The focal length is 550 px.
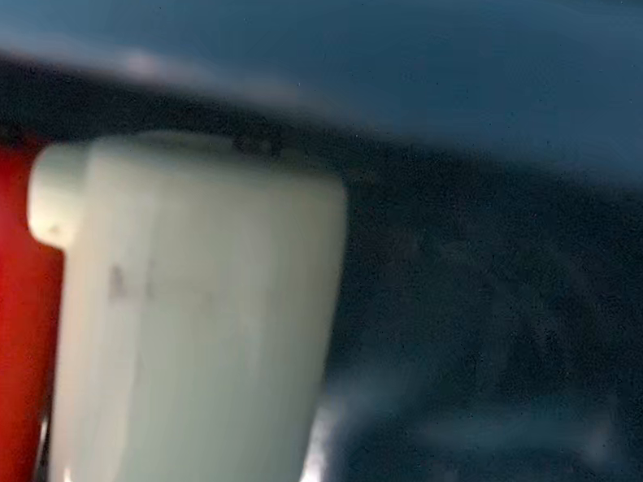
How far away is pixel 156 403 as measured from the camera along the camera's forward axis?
59 mm

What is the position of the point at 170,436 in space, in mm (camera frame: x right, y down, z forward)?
(-17, 21, 60)

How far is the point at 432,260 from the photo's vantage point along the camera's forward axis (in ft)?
0.307

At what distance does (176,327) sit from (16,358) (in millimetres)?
25

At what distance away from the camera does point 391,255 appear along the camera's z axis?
9.3 centimetres

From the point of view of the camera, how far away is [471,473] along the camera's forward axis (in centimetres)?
10.3

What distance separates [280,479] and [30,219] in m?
0.043

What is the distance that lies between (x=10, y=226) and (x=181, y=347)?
2.5 centimetres

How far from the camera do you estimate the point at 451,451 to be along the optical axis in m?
0.102

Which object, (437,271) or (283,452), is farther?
(437,271)

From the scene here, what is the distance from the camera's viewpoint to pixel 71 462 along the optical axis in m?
0.062

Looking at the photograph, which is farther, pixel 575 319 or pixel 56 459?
pixel 575 319

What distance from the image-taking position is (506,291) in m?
0.095

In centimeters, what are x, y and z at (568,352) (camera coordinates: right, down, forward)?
(3.6, 1.6, 9.8)

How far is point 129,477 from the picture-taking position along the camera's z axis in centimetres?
6.0

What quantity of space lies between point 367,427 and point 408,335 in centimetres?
1.8

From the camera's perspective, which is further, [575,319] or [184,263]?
[575,319]

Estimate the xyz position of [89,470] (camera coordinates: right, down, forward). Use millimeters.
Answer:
(-28, 26, 61)

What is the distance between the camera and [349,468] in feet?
0.337
